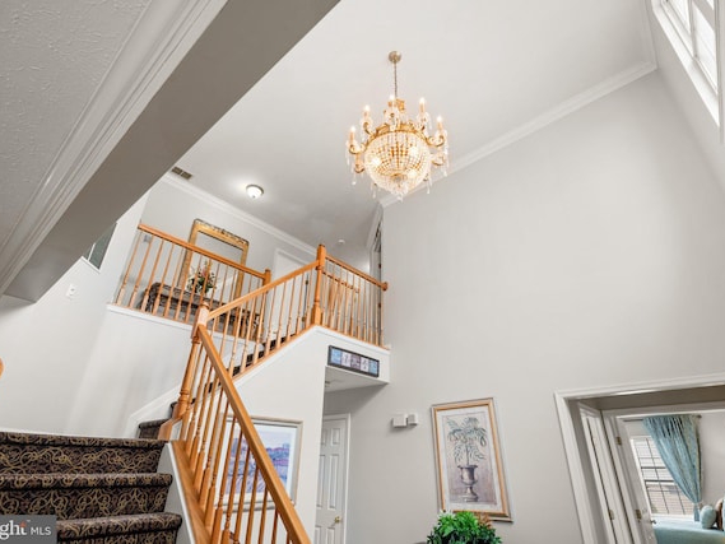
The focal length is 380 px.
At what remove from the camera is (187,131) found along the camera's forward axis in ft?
4.16

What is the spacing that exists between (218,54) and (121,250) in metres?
3.57

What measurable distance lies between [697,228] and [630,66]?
77.1 inches

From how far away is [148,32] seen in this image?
3.49 feet

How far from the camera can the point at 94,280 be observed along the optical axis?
3.51 metres

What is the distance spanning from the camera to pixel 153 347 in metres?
4.13

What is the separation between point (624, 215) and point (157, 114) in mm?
3838

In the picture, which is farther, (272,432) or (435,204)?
(435,204)

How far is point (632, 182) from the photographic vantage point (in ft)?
11.5

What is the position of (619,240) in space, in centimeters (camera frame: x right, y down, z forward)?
(238, -29, 342)

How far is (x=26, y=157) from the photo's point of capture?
1.58 meters

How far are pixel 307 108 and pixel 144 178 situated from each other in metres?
3.43

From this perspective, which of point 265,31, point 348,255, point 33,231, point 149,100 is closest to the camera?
point 265,31

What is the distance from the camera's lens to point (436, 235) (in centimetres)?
499

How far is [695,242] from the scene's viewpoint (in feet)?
9.90

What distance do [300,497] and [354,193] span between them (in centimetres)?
418

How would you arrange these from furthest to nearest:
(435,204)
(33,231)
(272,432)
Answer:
(435,204)
(272,432)
(33,231)

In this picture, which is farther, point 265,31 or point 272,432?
point 272,432

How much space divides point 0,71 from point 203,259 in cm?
434

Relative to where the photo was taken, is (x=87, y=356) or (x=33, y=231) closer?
(x=33, y=231)

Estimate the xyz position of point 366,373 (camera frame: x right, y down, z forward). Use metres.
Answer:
(0.05, 1.16, 4.31)

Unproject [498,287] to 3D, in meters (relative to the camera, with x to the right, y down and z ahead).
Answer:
(1.49, 0.17, 4.07)

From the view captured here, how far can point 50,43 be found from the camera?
1.17 meters
